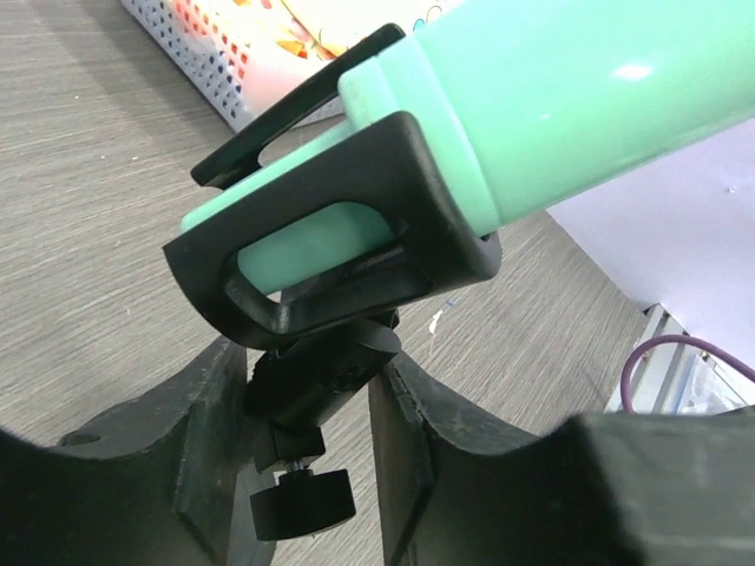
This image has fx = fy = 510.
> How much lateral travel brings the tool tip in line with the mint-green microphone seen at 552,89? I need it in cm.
Roughly 3.2 centimetres to the right for the mint-green microphone seen at 552,89.
